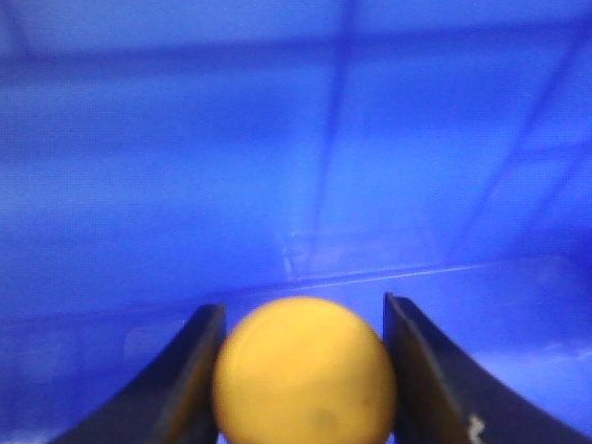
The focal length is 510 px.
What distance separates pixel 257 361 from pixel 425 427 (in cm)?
3.1

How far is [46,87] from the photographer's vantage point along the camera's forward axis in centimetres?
11.9

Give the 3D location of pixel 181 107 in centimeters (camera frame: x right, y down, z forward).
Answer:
(-2.9, -2.9, 13.1)

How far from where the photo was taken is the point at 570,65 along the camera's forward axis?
0.147 meters

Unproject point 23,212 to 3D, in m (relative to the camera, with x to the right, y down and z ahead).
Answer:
(-0.080, -0.003, 0.153)

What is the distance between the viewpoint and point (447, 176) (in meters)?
0.179

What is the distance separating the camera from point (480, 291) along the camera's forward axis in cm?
23.6

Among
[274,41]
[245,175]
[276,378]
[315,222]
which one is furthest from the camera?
[315,222]

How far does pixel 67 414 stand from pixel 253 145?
126 mm

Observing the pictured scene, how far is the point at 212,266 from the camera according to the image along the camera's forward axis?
198 millimetres

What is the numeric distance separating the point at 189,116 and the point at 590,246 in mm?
187

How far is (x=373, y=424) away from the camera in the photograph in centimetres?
9.3

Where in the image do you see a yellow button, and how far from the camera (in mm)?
(304,379), 96 mm

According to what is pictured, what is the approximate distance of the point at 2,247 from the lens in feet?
0.541

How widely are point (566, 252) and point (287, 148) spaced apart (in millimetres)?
158

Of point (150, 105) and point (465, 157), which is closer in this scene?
point (150, 105)

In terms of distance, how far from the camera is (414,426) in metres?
0.093

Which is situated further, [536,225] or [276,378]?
[536,225]
